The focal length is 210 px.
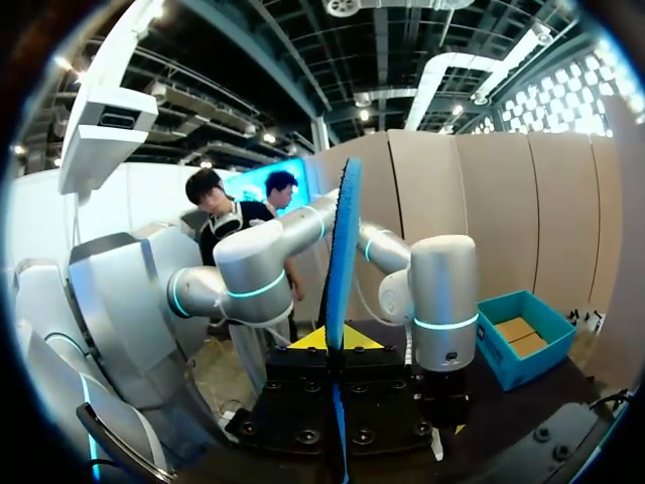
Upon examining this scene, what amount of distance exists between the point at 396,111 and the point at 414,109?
0.64m

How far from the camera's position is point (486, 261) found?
167.0cm

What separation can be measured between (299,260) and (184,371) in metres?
1.72

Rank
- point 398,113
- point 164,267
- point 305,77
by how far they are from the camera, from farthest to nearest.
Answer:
point 398,113
point 305,77
point 164,267

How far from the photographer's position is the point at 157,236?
360 mm

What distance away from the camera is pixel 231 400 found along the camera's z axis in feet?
4.20

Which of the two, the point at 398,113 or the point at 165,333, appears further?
the point at 398,113

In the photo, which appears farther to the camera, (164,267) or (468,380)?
(468,380)

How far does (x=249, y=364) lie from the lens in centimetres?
103.2

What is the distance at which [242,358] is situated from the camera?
1.04m

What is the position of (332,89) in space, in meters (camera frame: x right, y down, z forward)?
(-0.108, -4.098, 4.364)

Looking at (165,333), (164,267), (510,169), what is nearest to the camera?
(165,333)

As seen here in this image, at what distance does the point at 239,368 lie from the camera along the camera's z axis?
5.775 ft

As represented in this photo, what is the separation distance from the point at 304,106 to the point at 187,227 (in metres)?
3.92

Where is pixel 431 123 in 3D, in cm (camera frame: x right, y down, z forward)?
(307.6, -401.4, 548.6)

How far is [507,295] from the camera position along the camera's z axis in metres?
0.67

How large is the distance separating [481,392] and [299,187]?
187.9 centimetres

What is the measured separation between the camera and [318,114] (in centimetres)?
495.8

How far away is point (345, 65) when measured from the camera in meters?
3.37

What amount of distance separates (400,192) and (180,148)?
588.4 centimetres

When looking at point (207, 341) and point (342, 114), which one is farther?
point (342, 114)

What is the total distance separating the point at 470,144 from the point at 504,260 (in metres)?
1.13

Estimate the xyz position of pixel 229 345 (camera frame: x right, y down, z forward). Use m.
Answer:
(-1.326, 1.204, 2.196)
